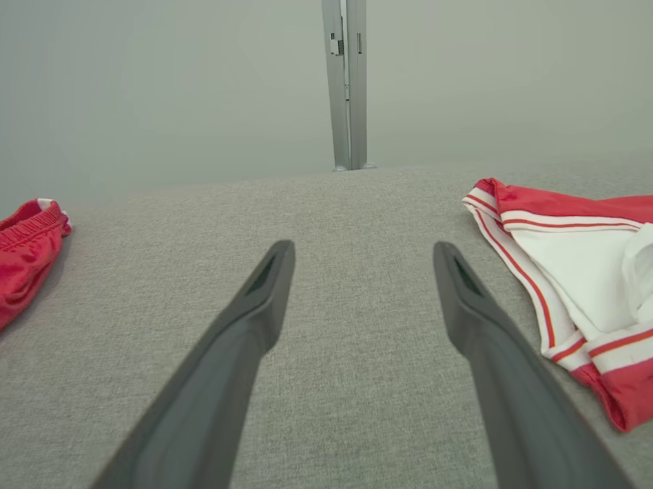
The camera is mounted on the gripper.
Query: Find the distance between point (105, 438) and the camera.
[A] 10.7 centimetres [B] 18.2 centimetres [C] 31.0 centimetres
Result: B
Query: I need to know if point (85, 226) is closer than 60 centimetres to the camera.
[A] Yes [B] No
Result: A
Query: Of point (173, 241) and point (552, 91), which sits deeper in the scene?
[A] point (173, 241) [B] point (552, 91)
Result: B
